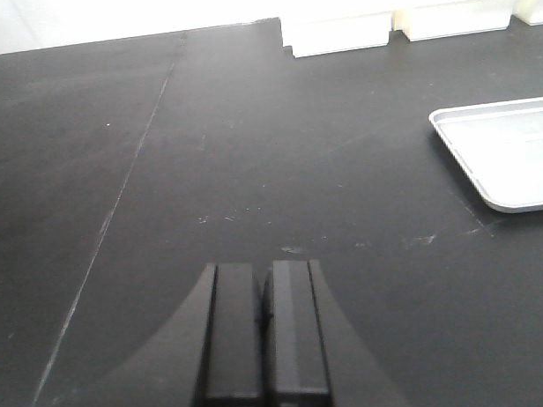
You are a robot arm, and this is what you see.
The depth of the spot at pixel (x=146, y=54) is 68.5 centimeters.
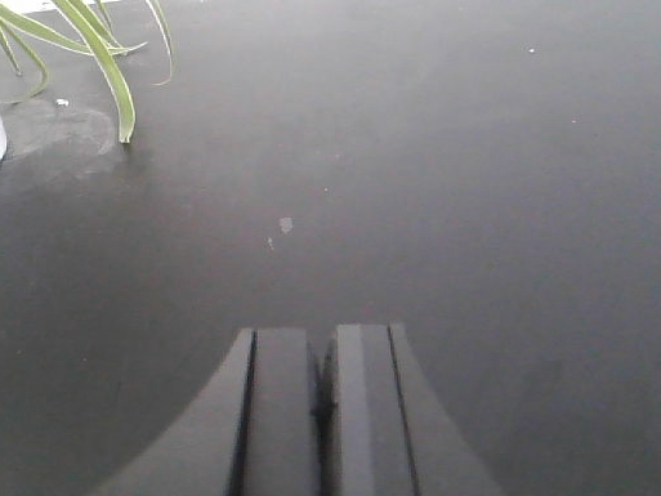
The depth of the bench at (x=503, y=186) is 36.9 centimeters.
